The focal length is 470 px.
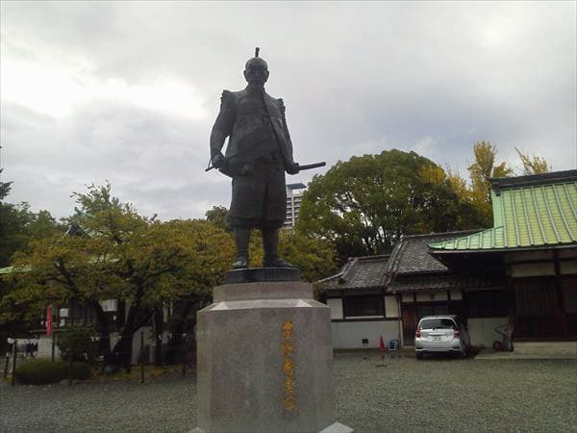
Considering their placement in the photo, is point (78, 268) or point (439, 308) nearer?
point (78, 268)

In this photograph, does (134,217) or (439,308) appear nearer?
(134,217)

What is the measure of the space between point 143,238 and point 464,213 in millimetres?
20895

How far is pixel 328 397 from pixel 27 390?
11662mm

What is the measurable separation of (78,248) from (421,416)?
1030cm

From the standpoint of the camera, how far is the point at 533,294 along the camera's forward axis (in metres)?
15.5

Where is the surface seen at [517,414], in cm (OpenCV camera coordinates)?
(369, 318, 761)

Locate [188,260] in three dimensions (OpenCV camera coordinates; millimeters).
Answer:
(-2900, 1275, 13766)

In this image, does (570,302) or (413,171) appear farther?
(413,171)

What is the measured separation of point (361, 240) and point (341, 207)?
2429 millimetres

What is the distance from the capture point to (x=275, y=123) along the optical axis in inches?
218

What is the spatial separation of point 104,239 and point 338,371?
7.92 m

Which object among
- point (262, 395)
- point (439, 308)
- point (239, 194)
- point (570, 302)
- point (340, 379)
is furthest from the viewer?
point (439, 308)

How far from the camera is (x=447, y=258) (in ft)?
52.7

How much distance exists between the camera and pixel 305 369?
459 centimetres

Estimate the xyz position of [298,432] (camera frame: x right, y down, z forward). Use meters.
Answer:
(0.09, 2.03, 4.43)

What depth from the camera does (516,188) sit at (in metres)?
18.2

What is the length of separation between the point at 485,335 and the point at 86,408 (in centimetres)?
1491

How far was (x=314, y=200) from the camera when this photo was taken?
31.0m

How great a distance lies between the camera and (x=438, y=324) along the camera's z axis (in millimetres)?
16703

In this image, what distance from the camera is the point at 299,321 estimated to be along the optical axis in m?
4.67

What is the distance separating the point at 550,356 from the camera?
47.4 feet

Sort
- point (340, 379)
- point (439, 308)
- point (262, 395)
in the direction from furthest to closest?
point (439, 308), point (340, 379), point (262, 395)
